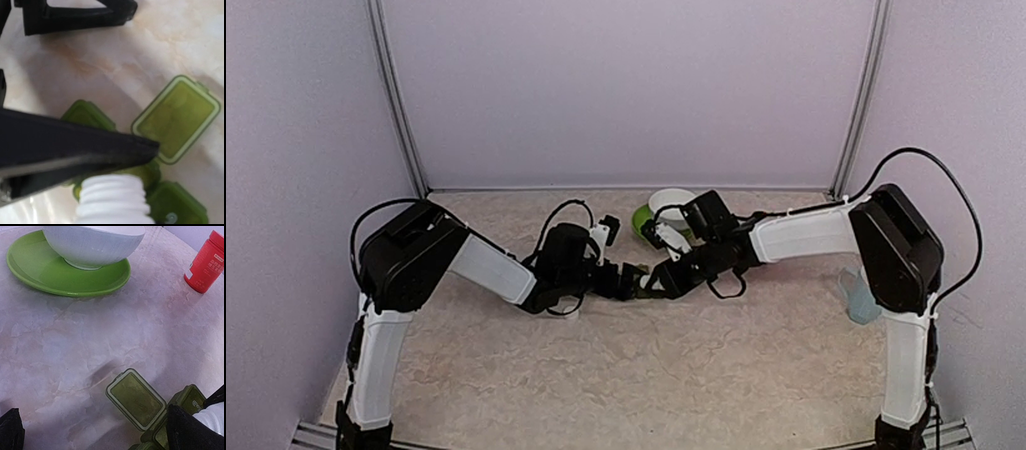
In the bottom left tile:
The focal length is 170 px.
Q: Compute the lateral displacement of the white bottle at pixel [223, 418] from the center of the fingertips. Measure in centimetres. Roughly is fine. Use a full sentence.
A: The TCP must translate sideways to align with the white bottle at pixel [223, 418], by 8cm right.
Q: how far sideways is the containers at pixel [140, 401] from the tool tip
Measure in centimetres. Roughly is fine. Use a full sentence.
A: The left/right gap between the gripper fingers and the containers at pixel [140, 401] measures 3cm right.
